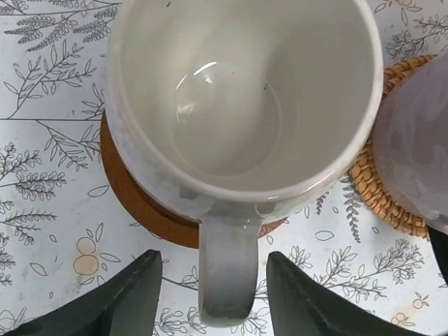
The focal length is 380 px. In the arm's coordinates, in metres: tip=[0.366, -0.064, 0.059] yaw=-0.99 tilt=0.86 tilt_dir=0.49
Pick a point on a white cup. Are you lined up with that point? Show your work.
White cup: pixel (246, 76)
Going straight down, the gripper lands at: (212, 258)
Gap right in the picture: about 0.014 m
Gap up in the picture: about 0.074 m
Picture right, in the arm's axes = (cos(yaw), sin(yaw)) = (cos(-0.99), sin(-0.99)) = (0.549, -0.836)
Picture up, in the arm's axes = (-sin(yaw), cos(yaw)) = (0.836, 0.549)
Move = gap right * picture right + gap up * picture up = 0.014 * (0.549, -0.836) + 0.074 * (0.836, 0.549) = (0.070, 0.029) m
New position = tip + move = (0.366, -0.064) + (0.070, 0.029) = (0.436, -0.035) m
Distance to move = sqrt(0.070^2 + 0.029^2) = 0.076 m
Lined up (within 0.02 m)? 0.076 >= 0.02, so no
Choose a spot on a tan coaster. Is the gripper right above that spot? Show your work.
Tan coaster: pixel (160, 221)
Going straight down, the gripper lands at: (212, 258)
Gap right in the picture: about -0.023 m
Gap up in the picture: about 0.013 m
Picture right, in the arm's axes = (cos(yaw), sin(yaw)) = (cos(-0.99), sin(-0.99)) = (0.549, -0.836)
Picture up, in the arm's axes = (-sin(yaw), cos(yaw)) = (0.836, 0.549)
Move = gap right * picture right + gap up * picture up = -0.023 * (0.549, -0.836) + 0.013 * (0.836, 0.549) = (-0.002, 0.026) m
New position = tip + move = (0.366, -0.064) + (-0.002, 0.026) = (0.364, -0.038) m
Distance to move = sqrt((-0.002)^2 + 0.026^2) = 0.026 m
Lined up (within 0.02 m)? 0.026 >= 0.02, so no
